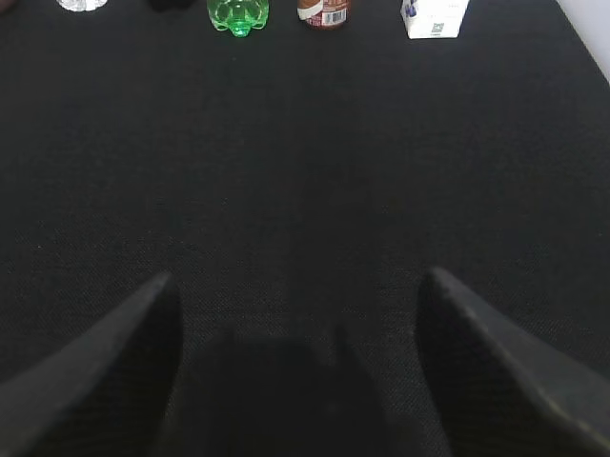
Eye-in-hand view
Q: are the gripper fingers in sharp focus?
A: no, they're blurry
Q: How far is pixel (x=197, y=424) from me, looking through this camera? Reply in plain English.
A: 22.4 centimeters or so.
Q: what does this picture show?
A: a mostly empty black surface with a few items cut off along the top edge, including a clear green bottle base, a brown container with a label and a white box, plus two blurry dark gripper fingers at the bottom.
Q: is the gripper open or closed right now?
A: it's open
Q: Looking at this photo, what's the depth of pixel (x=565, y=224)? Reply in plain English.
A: Close to 29.2 centimeters.
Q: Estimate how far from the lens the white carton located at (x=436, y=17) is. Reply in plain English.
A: The camera is 40.6 centimeters from the white carton located at (x=436, y=17).
